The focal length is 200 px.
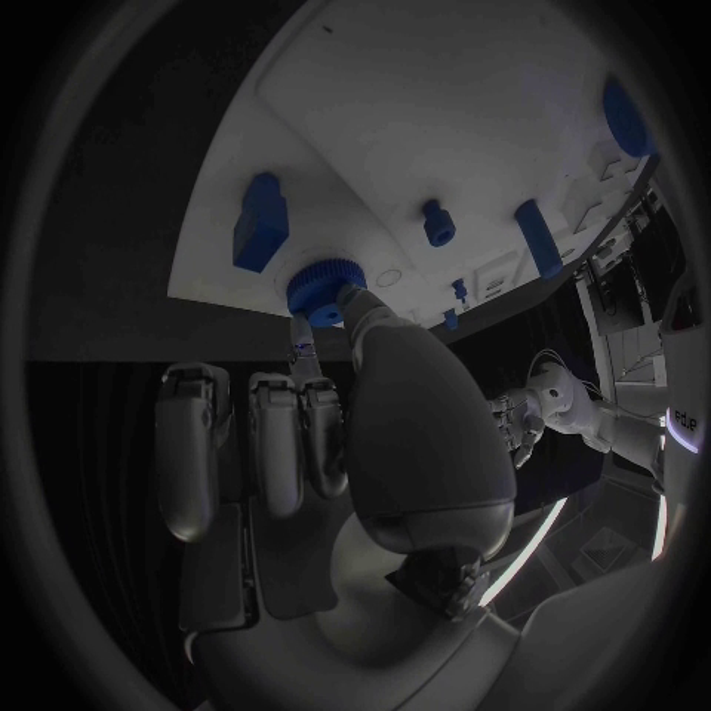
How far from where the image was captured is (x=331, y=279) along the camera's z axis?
124 mm

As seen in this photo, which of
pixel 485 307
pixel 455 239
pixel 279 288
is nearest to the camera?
pixel 455 239

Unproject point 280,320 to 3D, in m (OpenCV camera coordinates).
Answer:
(-0.070, -0.027, 0.190)

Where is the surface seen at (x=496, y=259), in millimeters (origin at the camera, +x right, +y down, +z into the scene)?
(157, -81, 171)

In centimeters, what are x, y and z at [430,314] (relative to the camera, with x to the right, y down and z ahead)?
(12.6, -5.1, 29.8)

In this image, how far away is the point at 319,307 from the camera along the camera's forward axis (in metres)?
0.139

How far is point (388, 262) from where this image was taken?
14.3 cm

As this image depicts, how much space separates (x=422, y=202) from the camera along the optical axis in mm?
77

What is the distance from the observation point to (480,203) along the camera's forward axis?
0.080 metres

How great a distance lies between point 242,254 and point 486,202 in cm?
11.8

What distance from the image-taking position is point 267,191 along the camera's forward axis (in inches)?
2.30

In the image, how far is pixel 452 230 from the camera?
0.075 meters

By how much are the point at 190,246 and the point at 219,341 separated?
0.133m

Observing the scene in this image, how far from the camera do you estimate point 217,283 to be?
10.5 cm

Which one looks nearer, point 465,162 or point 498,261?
point 465,162

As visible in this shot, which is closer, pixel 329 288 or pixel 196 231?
pixel 196 231

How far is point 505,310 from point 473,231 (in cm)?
50.1

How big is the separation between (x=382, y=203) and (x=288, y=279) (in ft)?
0.259

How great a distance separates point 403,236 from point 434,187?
29mm

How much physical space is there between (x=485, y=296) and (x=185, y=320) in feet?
1.189

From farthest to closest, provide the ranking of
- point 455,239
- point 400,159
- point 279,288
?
1. point 279,288
2. point 455,239
3. point 400,159

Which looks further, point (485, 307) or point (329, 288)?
point (485, 307)

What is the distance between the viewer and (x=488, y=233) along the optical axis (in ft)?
0.344
